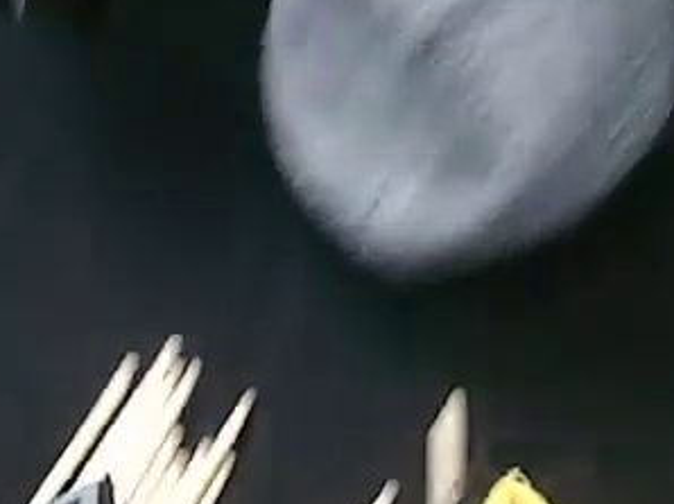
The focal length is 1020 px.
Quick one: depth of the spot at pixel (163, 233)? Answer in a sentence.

Measured from the camera, the spot at pixel (163, 233) is 392 mm away.

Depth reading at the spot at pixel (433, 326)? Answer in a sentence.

The spot at pixel (433, 326) appears at a camera distance of 374 mm.

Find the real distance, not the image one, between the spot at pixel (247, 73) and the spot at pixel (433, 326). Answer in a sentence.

A straight line from the spot at pixel (247, 73) to the spot at pixel (433, 326) would be 154 mm long.

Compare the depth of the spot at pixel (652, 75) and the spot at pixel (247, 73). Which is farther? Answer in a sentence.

In this photo, of the spot at pixel (652, 75) and the spot at pixel (247, 73), the more distant one is the spot at pixel (247, 73).

